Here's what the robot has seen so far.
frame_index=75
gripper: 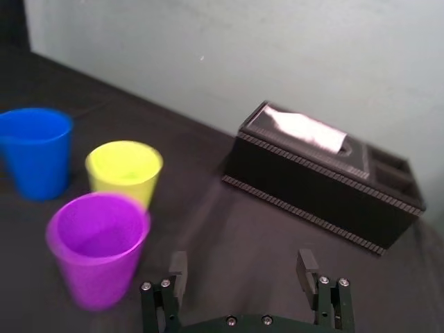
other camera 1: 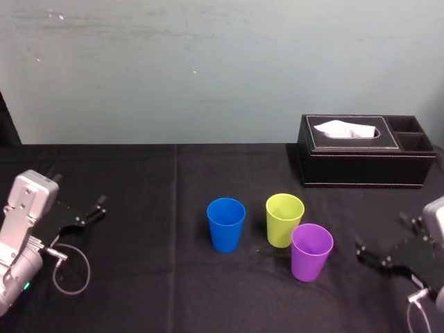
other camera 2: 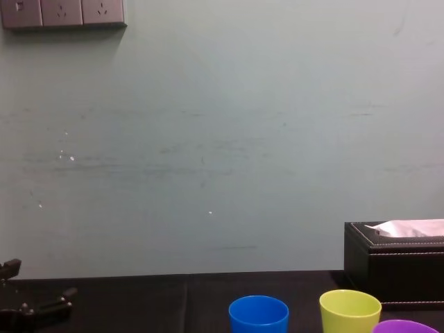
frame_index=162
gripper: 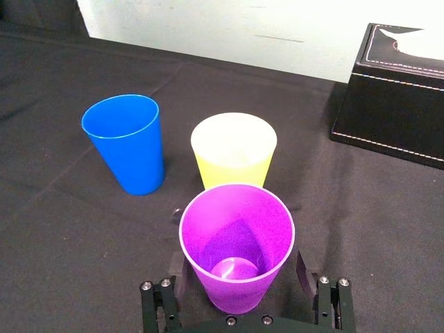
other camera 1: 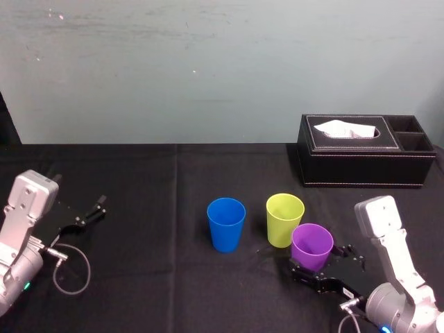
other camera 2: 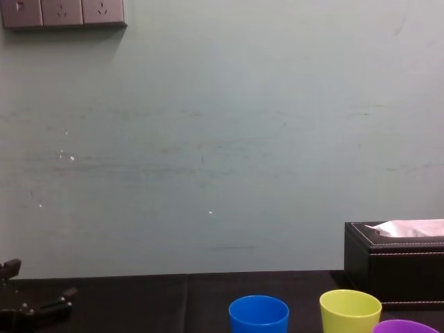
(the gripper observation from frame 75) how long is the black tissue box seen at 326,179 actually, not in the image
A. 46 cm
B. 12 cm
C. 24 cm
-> C. 24 cm
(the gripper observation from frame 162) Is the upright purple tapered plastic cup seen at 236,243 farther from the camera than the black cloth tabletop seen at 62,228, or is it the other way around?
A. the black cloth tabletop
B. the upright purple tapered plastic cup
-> A. the black cloth tabletop
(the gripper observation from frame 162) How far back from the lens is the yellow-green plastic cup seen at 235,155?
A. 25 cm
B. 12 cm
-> A. 25 cm
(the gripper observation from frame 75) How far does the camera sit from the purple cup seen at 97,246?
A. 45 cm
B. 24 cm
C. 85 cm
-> B. 24 cm
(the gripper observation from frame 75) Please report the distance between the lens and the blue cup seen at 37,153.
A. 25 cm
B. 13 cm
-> A. 25 cm
